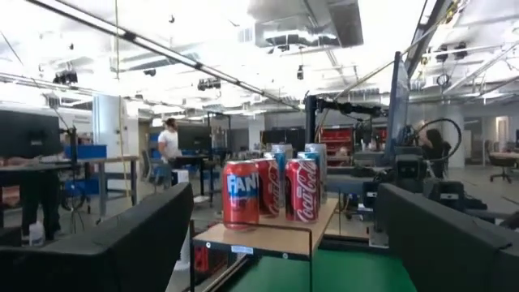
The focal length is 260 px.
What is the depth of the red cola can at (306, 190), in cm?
51.2
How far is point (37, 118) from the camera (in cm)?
271.8
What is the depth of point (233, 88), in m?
4.37
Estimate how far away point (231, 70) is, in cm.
428.4
